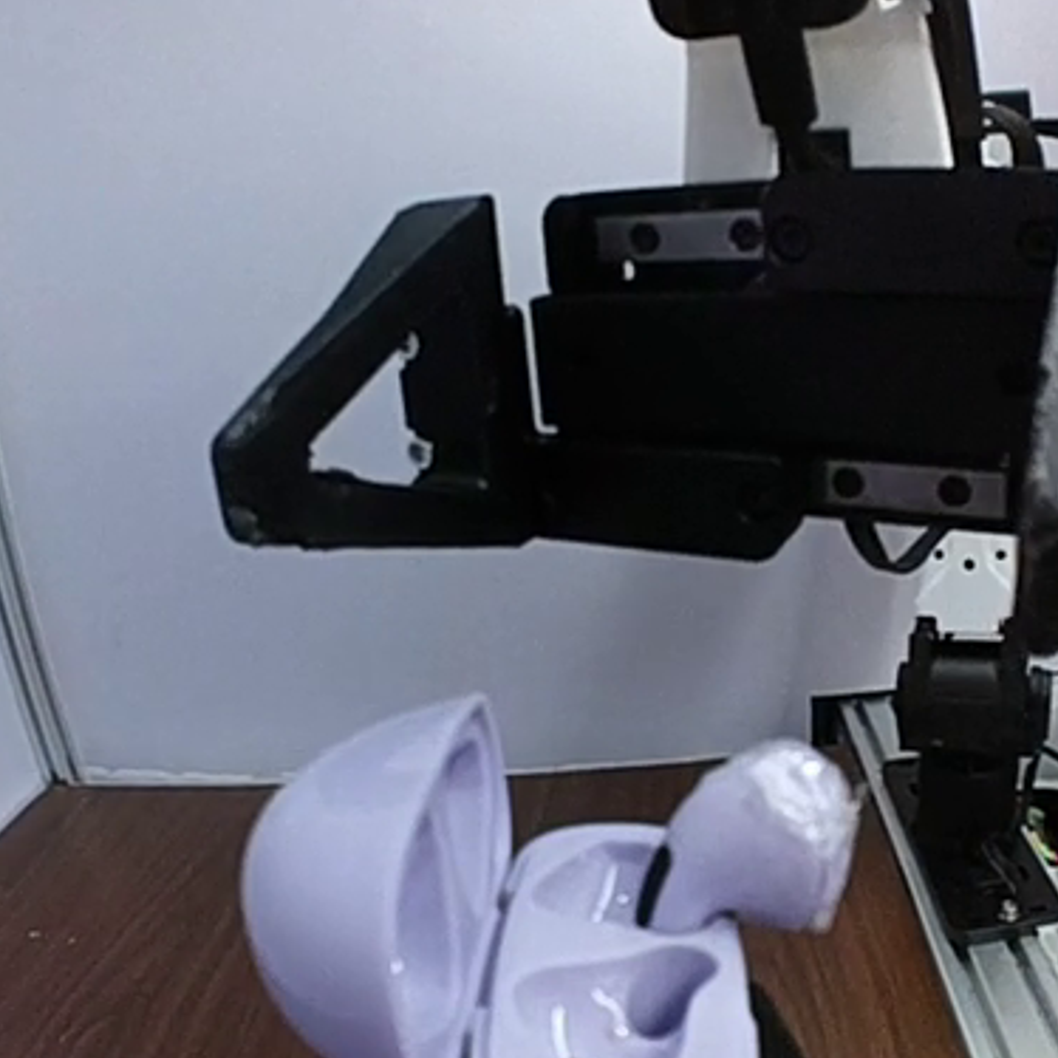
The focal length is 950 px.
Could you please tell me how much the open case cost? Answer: Can't tell from the photo.
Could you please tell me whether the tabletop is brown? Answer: Yes, it is.
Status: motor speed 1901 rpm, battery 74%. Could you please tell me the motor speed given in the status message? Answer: The motor speed is 1901 rpm.
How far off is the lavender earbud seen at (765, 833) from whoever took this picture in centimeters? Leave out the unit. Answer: 8
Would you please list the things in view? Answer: In view are an open lavender earbud case, an earbud, black robotic arm parts, metal rails, a brown wood-look surface and pale walls.
